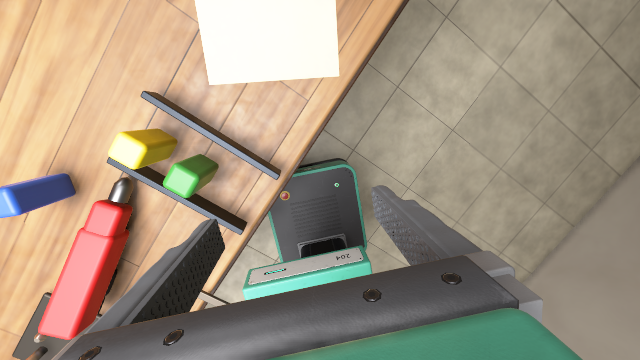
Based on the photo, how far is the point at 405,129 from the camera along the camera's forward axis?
145.9cm

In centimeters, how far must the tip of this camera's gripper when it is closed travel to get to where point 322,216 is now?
110.6

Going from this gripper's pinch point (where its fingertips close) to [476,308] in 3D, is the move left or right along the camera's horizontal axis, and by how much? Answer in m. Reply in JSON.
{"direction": "right", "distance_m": 0.050}

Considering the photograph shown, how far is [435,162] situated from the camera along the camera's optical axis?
1.52m

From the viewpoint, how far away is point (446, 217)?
1.62m

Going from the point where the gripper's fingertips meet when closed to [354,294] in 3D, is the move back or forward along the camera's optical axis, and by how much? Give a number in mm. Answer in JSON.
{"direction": "back", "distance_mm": 117}

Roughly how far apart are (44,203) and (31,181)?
0.05 m

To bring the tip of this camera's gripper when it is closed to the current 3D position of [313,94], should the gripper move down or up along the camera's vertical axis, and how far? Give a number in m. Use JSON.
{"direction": "up", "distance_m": 0.217}

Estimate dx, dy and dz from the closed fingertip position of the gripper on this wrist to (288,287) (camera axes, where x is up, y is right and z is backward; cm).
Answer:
(-21.1, -5.4, -37.9)

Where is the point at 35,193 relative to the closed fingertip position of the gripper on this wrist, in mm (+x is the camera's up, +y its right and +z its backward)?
(2, -526, -300)

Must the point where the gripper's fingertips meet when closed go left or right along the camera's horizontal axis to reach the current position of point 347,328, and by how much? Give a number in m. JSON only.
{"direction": "right", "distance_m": 0.022}

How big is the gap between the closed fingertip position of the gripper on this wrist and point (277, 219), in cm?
111.0

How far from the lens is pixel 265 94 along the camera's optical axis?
55.5cm

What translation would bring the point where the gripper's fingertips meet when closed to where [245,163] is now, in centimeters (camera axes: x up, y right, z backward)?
(6.6, -15.7, -40.5)

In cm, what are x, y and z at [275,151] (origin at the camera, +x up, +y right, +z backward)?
(6.6, -10.3, -58.7)

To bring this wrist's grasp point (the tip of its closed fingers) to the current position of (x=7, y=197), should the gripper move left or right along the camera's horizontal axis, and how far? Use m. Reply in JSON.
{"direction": "left", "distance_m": 0.528}

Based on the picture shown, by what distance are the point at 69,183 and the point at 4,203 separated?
0.12 metres

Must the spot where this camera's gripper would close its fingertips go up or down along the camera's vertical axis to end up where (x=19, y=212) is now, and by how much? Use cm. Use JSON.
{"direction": "down", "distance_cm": 3.1}

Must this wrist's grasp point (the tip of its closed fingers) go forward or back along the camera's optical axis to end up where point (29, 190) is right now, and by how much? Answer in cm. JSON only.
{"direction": "forward", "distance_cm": 29.0}

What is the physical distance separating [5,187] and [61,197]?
0.301 feet
